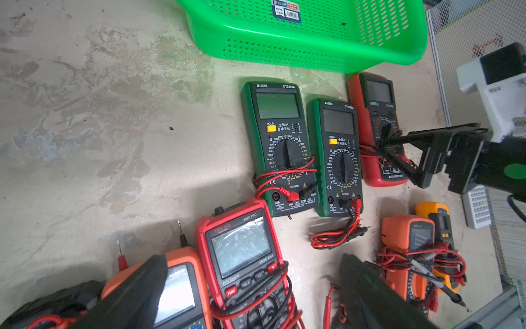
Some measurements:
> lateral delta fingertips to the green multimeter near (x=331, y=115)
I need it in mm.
115 millimetres to the right
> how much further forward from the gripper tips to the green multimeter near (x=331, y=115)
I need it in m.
0.218 metres
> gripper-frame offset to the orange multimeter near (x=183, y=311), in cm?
6.5 centimetres to the left, 10.0 centimetres down, 2.8 centimetres forward
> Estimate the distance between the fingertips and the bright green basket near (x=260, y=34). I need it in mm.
196 millimetres
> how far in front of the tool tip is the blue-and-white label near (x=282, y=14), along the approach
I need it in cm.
30.4 centimetres
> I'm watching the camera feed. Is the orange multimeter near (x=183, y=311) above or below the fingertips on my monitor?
below
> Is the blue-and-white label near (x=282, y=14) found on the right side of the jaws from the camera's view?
yep
